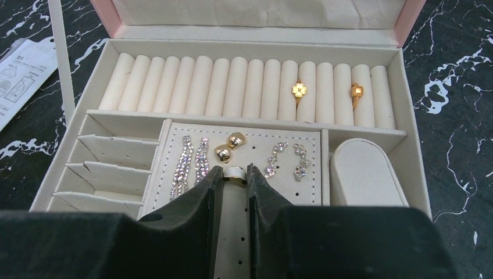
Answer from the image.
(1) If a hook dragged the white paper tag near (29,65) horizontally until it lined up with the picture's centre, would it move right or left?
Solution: right
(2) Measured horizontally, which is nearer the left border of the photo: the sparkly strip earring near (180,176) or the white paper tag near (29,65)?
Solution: the white paper tag
